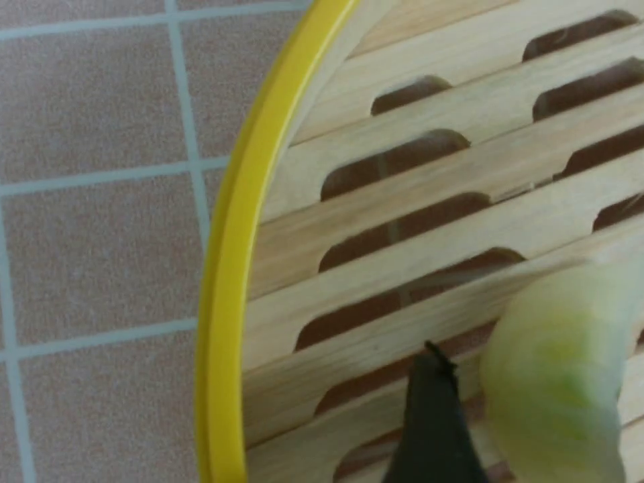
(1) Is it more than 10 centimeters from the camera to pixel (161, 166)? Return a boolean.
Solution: true
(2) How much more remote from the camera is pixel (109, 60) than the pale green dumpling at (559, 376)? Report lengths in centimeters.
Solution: 4 centimeters
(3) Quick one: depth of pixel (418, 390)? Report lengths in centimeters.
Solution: 10 centimeters
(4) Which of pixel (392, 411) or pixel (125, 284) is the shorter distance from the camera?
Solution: pixel (392, 411)
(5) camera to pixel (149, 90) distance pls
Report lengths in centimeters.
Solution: 16 centimeters
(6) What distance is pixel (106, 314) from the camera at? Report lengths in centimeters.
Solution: 15 centimeters
